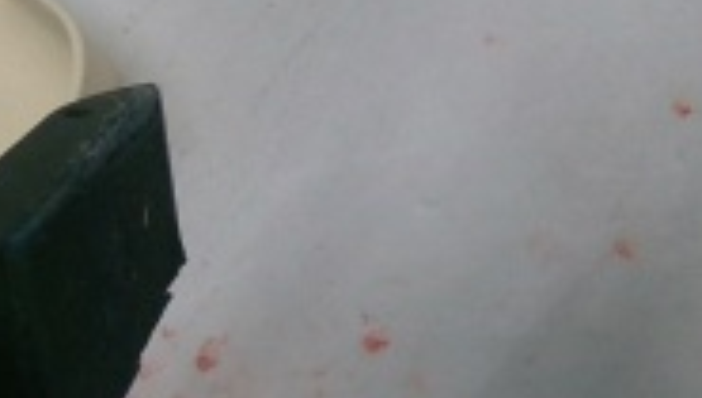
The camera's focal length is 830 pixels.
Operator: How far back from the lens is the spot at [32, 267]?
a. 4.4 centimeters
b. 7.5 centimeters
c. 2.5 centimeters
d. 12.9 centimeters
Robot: b.
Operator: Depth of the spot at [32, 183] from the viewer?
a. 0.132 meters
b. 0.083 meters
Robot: b.
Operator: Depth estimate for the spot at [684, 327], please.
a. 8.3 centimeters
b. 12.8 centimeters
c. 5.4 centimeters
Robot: b.
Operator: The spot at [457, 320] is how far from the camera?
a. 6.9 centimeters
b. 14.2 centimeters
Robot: b.
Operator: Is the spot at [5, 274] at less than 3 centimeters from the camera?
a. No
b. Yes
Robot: a.
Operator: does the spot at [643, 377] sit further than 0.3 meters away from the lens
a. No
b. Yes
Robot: a.
